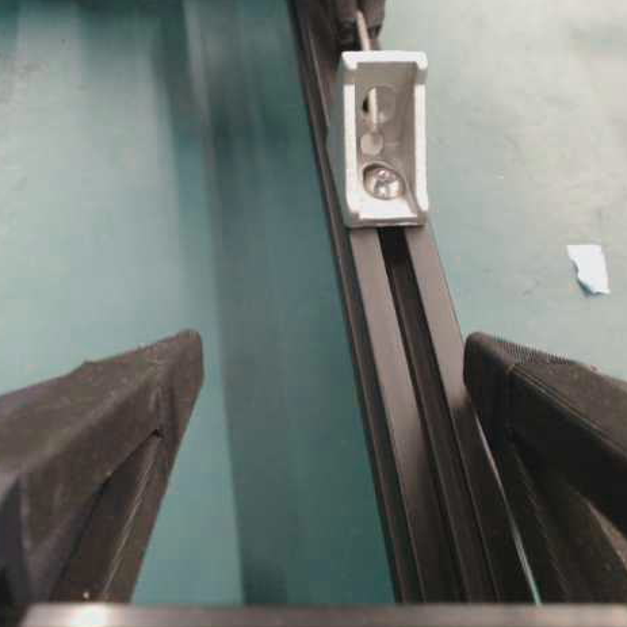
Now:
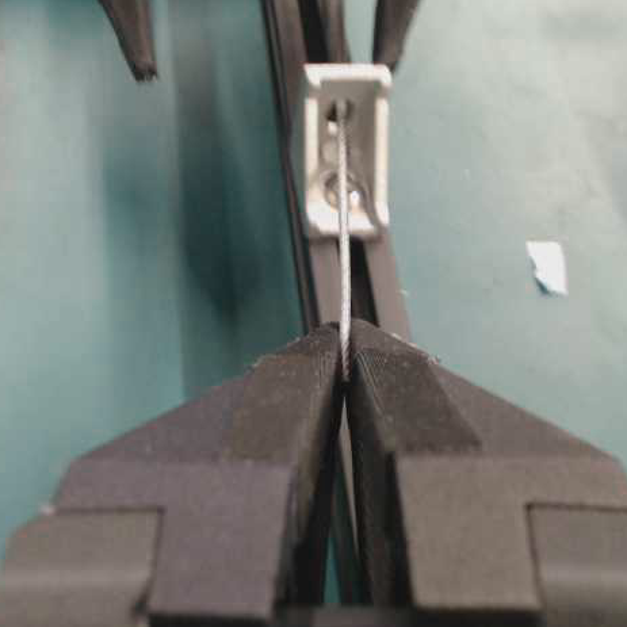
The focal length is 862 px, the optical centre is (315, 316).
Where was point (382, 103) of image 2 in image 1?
[420, 90]
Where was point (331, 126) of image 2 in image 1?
[367, 116]
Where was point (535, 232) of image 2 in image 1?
[574, 235]
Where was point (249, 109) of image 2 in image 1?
[282, 120]
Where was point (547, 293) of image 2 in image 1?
[591, 294]
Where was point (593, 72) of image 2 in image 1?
[623, 83]
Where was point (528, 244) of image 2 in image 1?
[568, 247]
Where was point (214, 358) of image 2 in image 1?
[253, 358]
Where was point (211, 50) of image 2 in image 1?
[243, 67]
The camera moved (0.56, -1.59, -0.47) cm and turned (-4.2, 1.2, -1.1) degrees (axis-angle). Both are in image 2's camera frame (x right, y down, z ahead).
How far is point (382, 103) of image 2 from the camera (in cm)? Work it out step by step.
In image 1: (420, 90)
Lens distortion: small
Without the rotation = (420, 90) rotated by (4.2, -1.2, 1.1) degrees = (409, 24)
Disparity in y = 24 − 103 = -79 px
Pixels from centre = 24 − 316 = -292 px
Depth = (focal length × move down − pixels from centre × move ahead) / disparity = (862 × (-1.59) − (-292) × (-0.47)) / (-79) = (-1370.58 − 137.24) / (-79) = -1507.82 / (-79) = 19.1 cm
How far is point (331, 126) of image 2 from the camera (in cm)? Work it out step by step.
In image 1: (367, 116)
Lens distortion: small
Without the rotation = (367, 116) rotated by (4.2, -1.2, 1.1) degrees = (354, 49)
Disparity in y = 49 − 126 = -77 px
Pixels from centre = 49 − 316 = -267 px
Depth = (focal length × move down − pixels from centre × move ahead) / disparity = (862 × (-1.59) − (-267) × (-0.47)) / (-77) = (-1370.58 − 125.49) / (-77) = -1496.07 / (-77) = 19.4 cm
